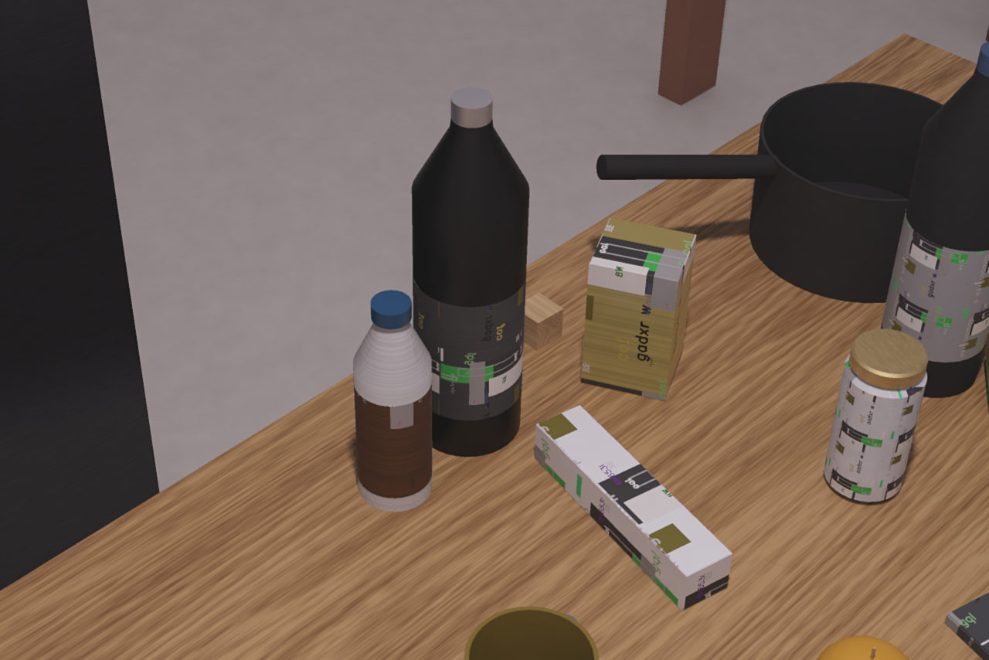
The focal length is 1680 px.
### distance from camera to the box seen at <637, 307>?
The depth is 1.37 meters.

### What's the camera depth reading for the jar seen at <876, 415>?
I'd estimate 1.27 meters.

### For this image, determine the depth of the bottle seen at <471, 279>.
1.25 meters, roughly.

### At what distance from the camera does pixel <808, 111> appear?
That's 1.62 meters.

